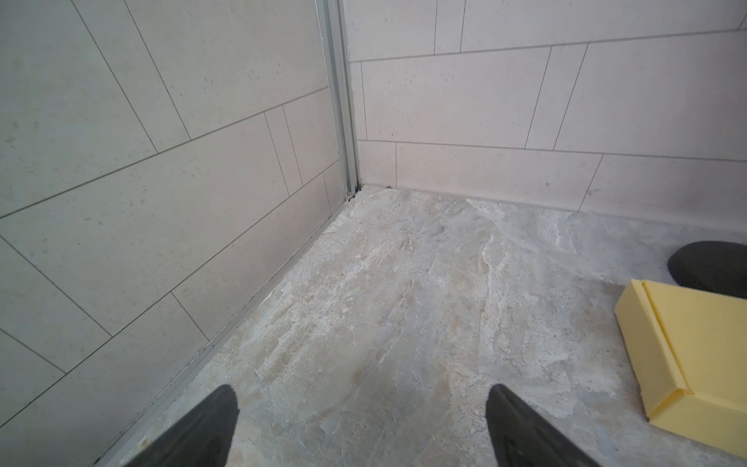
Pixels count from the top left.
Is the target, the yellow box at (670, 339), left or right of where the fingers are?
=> Looks like right.
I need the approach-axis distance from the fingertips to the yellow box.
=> That'd be 3.2 in.
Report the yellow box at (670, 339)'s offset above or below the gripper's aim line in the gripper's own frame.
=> Move 2.2 in down.
